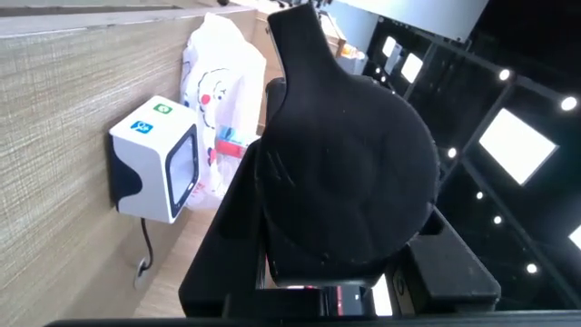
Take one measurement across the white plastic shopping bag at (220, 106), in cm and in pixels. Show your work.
Actual size ≈ 31.5 cm
Endpoints: (211, 208), (228, 19)
Size in pixels = √((228 − 211)² + (208 − 19)²) = 190 px
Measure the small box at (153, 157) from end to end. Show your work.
Actual size ≈ 13.7 cm
Endpoints: (153, 96), (153, 219)
Size in pixels = 219 − 96 = 123 px
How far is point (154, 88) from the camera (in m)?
0.348
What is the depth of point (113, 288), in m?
0.400
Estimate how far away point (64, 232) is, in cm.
25.6
